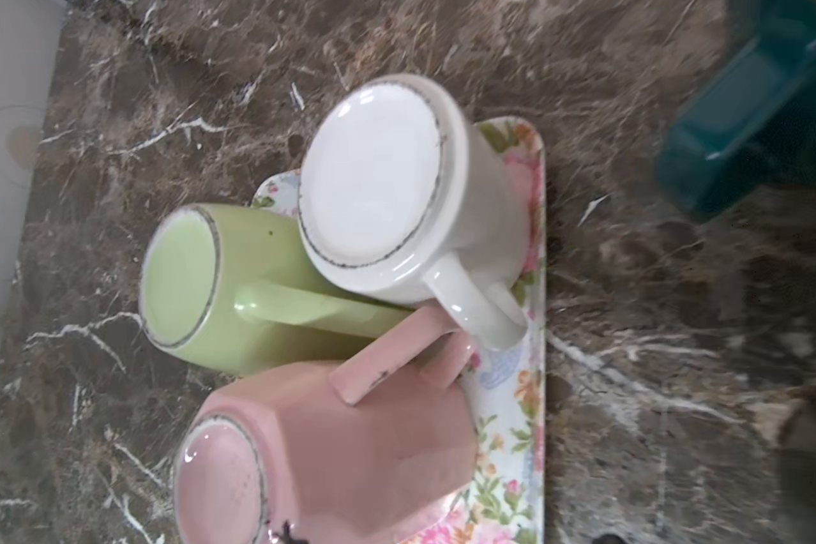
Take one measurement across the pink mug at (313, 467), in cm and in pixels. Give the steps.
Physical span ≈ 12.5 cm
Edge pixels: (176, 522), (467, 406)
Span in pixels = √((467 - 176)² + (522 - 406)²) = 313 px
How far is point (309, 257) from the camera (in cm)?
17.6
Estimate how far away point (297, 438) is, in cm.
14.0
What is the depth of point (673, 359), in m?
0.18
